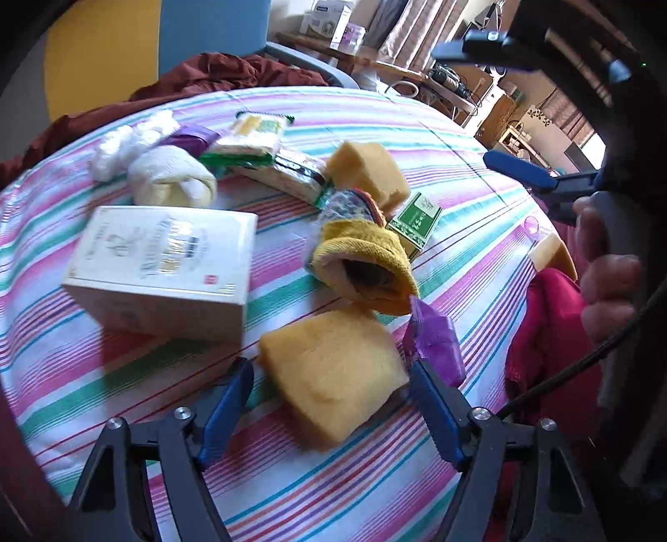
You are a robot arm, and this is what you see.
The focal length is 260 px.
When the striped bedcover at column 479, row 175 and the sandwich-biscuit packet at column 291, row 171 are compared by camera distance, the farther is the striped bedcover.
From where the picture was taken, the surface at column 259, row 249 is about 0.165 meters away.
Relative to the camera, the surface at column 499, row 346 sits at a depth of 0.183 meters.
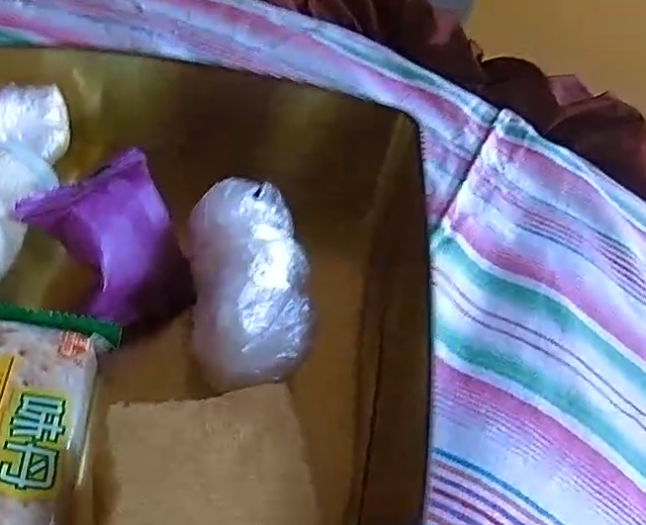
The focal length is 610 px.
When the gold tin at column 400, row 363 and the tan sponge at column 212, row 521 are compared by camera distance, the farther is the gold tin.
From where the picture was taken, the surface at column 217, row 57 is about 0.356 meters away.
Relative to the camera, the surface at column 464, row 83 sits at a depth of 0.429 meters.
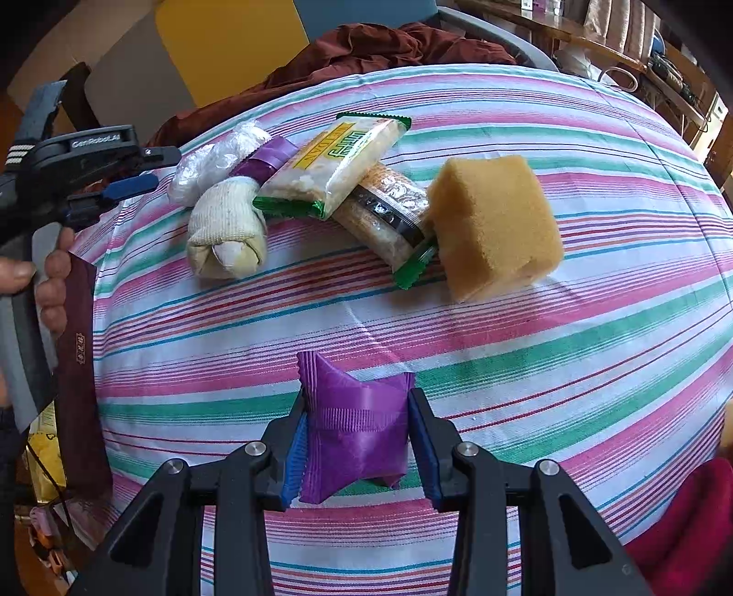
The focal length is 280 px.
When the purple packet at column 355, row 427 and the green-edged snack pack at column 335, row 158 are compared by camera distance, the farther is the green-edged snack pack.
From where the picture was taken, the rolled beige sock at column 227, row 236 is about 0.138 meters away.
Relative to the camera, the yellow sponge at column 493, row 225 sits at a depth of 0.104 meters.
